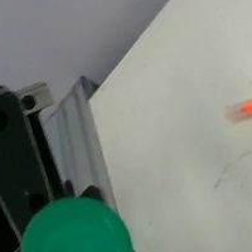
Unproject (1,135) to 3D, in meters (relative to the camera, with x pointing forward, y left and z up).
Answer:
(0.167, 0.043, -0.003)

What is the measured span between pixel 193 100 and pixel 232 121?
0.064 meters

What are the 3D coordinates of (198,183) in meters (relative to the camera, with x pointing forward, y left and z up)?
(0.433, -0.061, -0.049)

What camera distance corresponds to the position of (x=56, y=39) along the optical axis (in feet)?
2.110

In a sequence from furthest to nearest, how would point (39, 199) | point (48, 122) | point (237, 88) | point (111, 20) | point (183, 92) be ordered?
point (48, 122) → point (111, 20) → point (183, 92) → point (237, 88) → point (39, 199)

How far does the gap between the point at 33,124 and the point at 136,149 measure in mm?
354

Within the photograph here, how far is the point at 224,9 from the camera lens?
501mm

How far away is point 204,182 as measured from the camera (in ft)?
1.403

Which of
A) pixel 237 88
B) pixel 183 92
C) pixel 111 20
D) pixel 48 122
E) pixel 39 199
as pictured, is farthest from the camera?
pixel 48 122

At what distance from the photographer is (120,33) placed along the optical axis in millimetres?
655

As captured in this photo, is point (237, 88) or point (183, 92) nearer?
point (237, 88)

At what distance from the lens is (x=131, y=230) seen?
48.1cm

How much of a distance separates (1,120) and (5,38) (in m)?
0.484

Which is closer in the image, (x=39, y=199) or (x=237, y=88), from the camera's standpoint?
(x=39, y=199)

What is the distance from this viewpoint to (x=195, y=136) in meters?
0.461

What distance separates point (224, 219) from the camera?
39.3 cm

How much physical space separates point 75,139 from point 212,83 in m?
0.225

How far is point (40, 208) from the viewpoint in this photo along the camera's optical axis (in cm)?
17.0

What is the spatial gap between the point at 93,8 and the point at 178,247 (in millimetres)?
334

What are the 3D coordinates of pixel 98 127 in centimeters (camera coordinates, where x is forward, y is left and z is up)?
(61.3, 3.4, -0.2)

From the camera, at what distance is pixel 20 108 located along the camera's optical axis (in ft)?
0.564

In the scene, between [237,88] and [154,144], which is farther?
[154,144]

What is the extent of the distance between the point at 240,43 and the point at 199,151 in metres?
0.107
